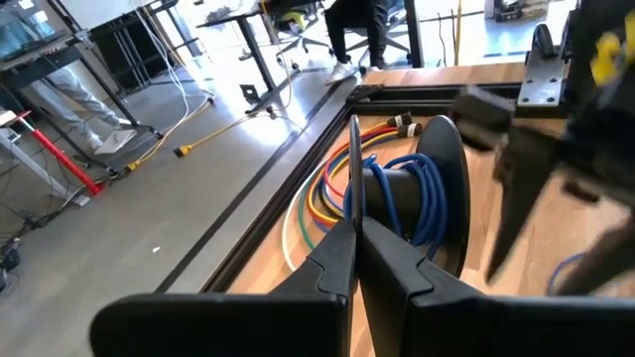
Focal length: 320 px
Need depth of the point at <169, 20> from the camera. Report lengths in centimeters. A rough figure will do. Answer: 423 cm
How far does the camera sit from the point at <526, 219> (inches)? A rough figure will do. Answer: 7 in
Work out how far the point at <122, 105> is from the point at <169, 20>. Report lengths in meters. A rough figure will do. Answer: 1.81 m
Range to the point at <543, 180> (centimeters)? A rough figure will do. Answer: 18 cm
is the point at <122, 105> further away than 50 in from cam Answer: Yes
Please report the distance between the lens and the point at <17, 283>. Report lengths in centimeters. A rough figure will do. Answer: 199 cm
